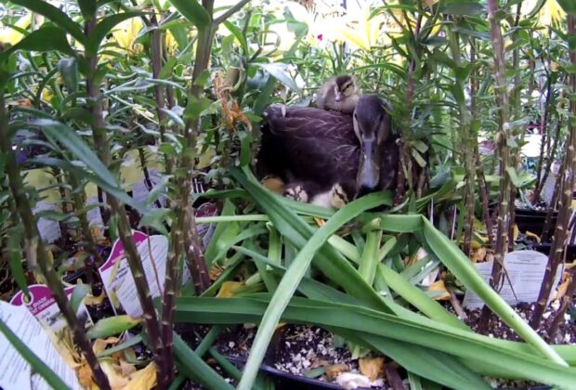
Input: What's the depth of the thin woody stem @ (124,227) in this frame?
Output: 64.2 centimetres
Input: Find the distance between the long strap-shaped leaf @ (469,277) and the camera.
Output: 78.3 centimetres
Input: Guess how far the mother duck @ (329,150) is from the lens.
Output: 98.8 centimetres
Input: Find the depth of the surface at (389,164).
Output: 95.0 centimetres
Input: Would you say the surface at (402,329) is behind the surface at (452,289), depth-wise, from the camera's view? True or false?
Output: false
Input: Length of the straight line joining the long strap-shaped leaf @ (469,277) and the surface at (452,289)?
Output: 7.8 centimetres
Input: what is distance between the surface at (389,164) and the mother duck @ (329,150)
Output: 8.6 centimetres
